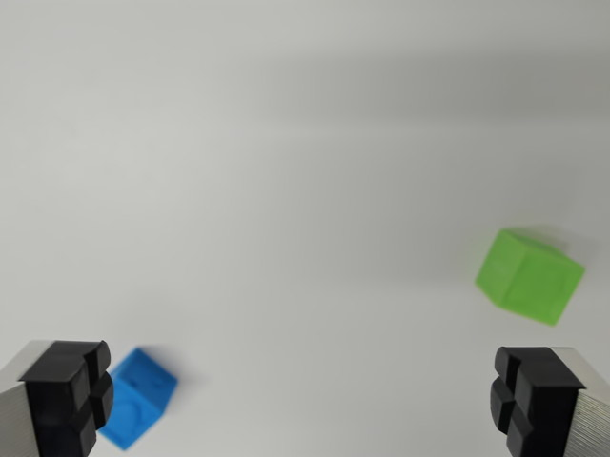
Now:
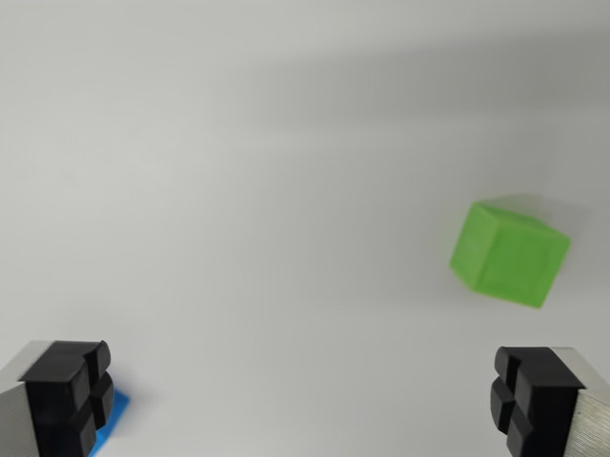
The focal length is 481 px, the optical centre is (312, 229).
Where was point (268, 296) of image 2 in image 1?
[312, 298]
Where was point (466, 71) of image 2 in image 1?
[505, 116]
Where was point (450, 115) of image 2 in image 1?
[487, 152]
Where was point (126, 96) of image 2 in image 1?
[208, 114]
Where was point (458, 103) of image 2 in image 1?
[496, 142]
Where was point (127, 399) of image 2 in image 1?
[176, 380]
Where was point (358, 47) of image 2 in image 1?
[414, 87]
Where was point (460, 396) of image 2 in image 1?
[473, 400]
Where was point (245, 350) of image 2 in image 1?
[286, 344]
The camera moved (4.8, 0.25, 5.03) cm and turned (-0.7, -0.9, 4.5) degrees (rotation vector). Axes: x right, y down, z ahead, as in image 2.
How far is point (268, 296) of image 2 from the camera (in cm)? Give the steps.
In image 1: (312, 298)
Lens distortion: small
With the camera's turn undone = (312, 298) rotated by (0.7, 0.9, -4.5) degrees = (325, 292)
Parallax in x = 325 - 268 = 57 px
Pixels from centre = 325 - 312 = 13 px
Depth = (focal length * move right - pixels from centre * move ahead) / parallax = (481 * 4.8 - 13 * 5.03) / 57 = (2308.8 - 65.39) / 57 = 2243.41 / 57 = 39.4 cm
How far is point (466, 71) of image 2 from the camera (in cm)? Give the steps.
In image 1: (505, 116)
Lens distortion: small
With the camera's turn undone = (505, 116) rotated by (0.7, 0.9, -4.5) degrees = (505, 94)
Parallax in x = 505 - 466 = 39 px
Pixels from centre = 505 - 312 = 193 px
Depth = (focal length * move right - pixels from centre * move ahead) / parallax = (481 * 4.8 - 193 * 5.03) / 39 = (2308.8 - 970.79) / 39 = 1338.01 / 39 = 34.3 cm
